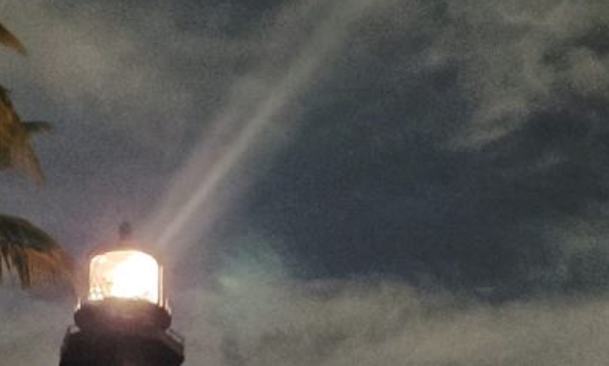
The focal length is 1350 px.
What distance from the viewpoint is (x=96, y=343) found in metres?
29.7

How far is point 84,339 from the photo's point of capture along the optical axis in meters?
29.8

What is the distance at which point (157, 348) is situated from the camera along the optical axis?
2983cm

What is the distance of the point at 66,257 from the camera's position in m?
22.2

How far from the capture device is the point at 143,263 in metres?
31.1
